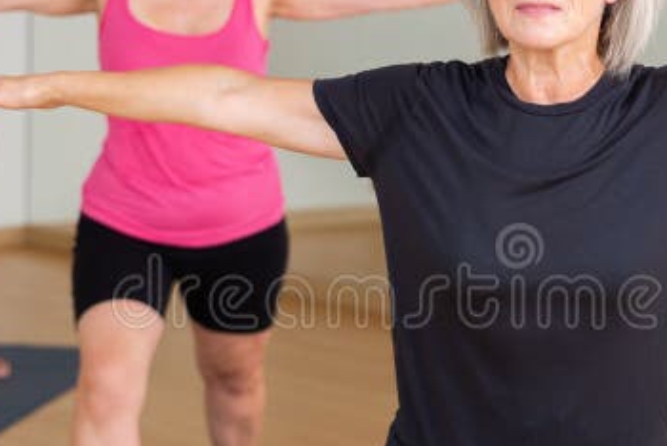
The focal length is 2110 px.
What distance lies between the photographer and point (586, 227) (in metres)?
2.09

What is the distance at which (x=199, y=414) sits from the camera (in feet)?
16.9

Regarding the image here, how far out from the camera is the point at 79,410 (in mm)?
3434

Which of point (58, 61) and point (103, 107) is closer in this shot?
point (103, 107)

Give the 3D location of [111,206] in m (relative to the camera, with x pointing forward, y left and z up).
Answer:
(3.49, 0.37, 0.03)

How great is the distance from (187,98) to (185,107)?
0.04 feet

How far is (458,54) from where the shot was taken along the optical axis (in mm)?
6197

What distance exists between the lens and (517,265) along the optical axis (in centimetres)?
209

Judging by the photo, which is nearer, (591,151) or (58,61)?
(591,151)

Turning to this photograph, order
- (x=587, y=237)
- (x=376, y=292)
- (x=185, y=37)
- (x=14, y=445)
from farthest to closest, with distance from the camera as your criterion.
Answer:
1. (x=376, y=292)
2. (x=14, y=445)
3. (x=185, y=37)
4. (x=587, y=237)

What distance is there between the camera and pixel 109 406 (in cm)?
339

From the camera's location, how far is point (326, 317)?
21.1 feet

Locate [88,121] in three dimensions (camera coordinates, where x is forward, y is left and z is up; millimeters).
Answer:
(7637, 882, 367)

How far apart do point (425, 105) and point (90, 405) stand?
1367 mm

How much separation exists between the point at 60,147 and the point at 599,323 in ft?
18.7

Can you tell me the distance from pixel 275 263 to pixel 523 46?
5.08 feet

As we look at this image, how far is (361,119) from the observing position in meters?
2.22

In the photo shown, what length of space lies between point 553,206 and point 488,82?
0.17 meters

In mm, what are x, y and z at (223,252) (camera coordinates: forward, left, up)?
(3560, 185, -50)

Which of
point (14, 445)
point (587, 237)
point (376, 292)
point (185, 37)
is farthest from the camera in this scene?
point (376, 292)

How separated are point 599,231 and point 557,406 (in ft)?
0.62

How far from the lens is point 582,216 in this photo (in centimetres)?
209

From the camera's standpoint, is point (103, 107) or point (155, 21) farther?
point (155, 21)
